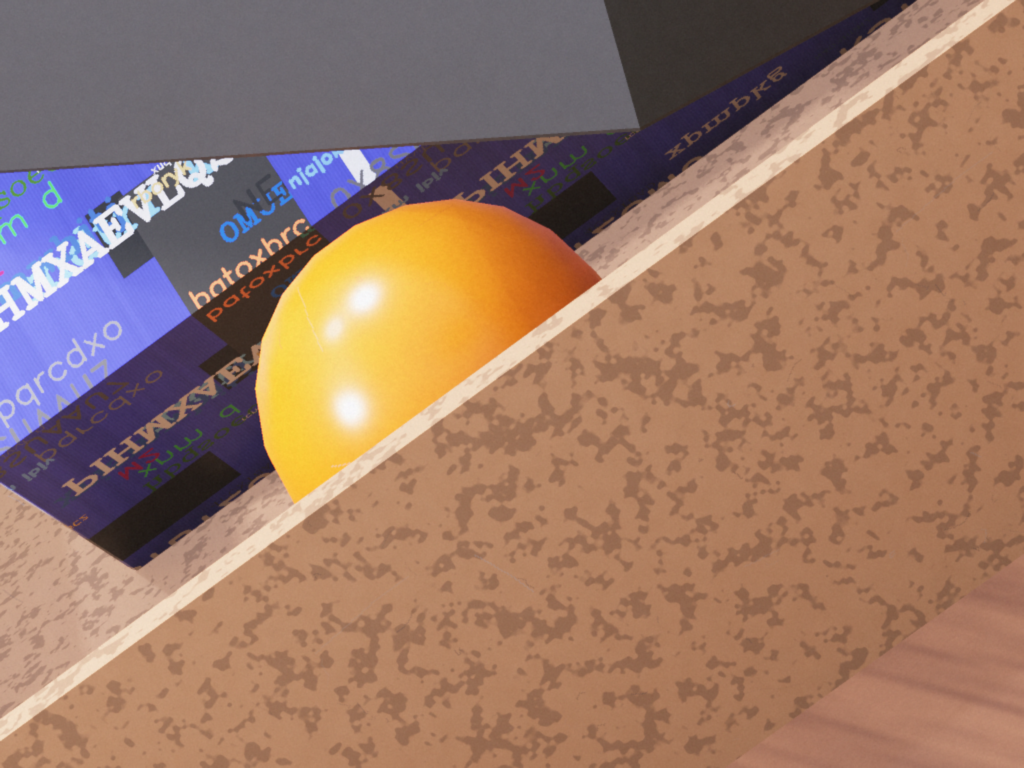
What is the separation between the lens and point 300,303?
793 millimetres

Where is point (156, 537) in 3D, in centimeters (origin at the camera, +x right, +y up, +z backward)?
(-6.9, -3.0, -92.8)

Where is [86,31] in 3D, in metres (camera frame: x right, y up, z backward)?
(-0.074, 0.061, -0.823)

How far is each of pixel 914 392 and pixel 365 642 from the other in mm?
91

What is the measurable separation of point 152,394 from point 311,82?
109 millimetres

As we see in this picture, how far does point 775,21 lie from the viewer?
76.7 centimetres

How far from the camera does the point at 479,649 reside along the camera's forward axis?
2.371ft

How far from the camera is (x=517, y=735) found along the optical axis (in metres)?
0.729

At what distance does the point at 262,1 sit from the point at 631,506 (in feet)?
0.408

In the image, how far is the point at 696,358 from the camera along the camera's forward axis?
711 millimetres

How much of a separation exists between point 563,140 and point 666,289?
7.20 inches

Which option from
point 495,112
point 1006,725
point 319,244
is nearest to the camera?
point 1006,725

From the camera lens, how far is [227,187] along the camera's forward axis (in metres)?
0.868

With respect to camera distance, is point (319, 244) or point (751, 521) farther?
point (319, 244)

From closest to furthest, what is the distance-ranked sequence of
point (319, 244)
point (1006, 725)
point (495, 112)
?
point (1006, 725)
point (495, 112)
point (319, 244)

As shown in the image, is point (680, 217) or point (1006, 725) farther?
point (680, 217)

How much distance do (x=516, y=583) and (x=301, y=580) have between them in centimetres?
3.3

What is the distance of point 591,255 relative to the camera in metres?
0.918

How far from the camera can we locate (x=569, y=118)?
753 mm

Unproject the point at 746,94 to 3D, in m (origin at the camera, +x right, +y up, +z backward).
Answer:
(0.045, 0.055, -0.910)

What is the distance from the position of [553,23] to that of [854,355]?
0.076 m

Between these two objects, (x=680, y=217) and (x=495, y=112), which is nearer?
(x=495, y=112)

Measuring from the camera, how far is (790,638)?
28.74 inches
